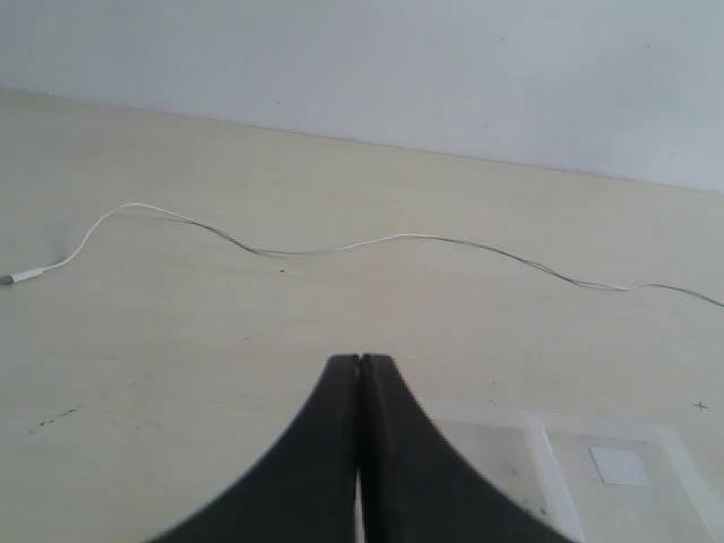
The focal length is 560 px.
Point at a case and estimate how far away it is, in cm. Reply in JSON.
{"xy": [611, 476], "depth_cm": 33.4}
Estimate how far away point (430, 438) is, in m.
0.084
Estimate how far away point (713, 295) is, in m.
0.524
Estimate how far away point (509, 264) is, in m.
0.509
